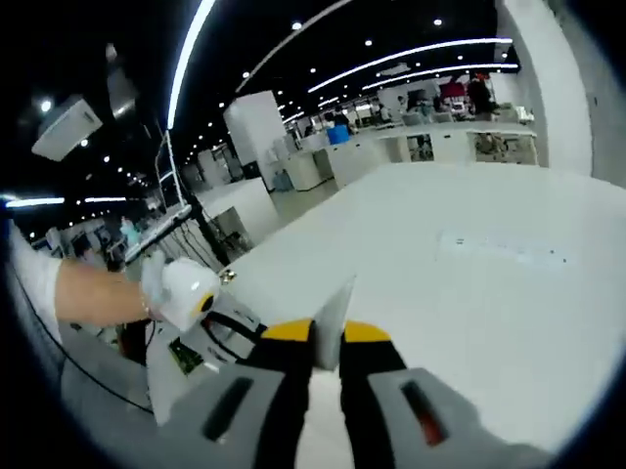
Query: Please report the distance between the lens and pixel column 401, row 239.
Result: ~391 millimetres.
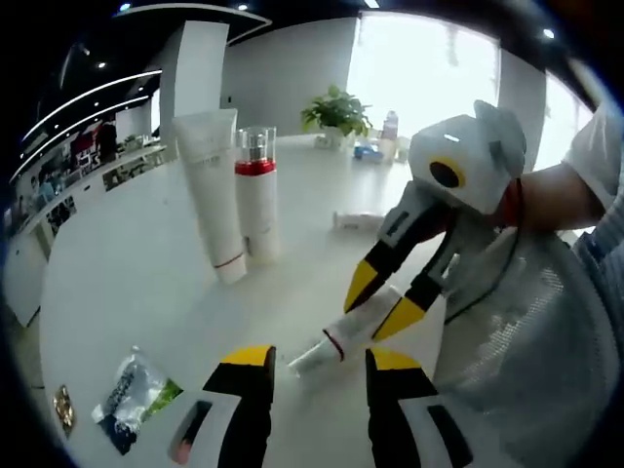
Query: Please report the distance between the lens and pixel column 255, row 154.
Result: ~183 millimetres.
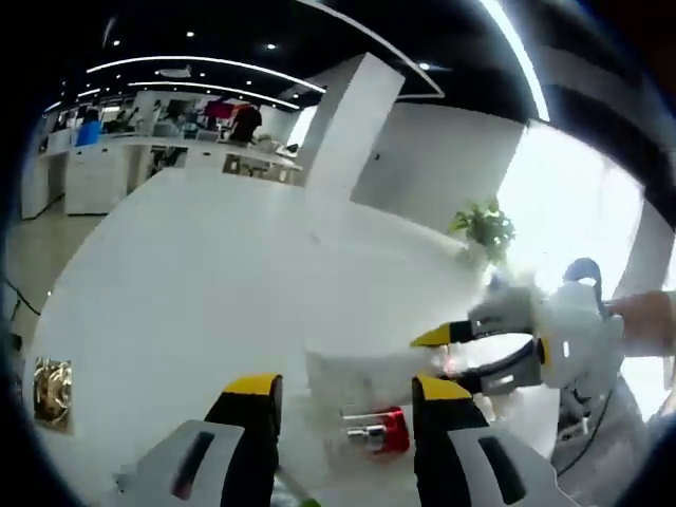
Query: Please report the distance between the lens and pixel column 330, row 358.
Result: ~210 millimetres.
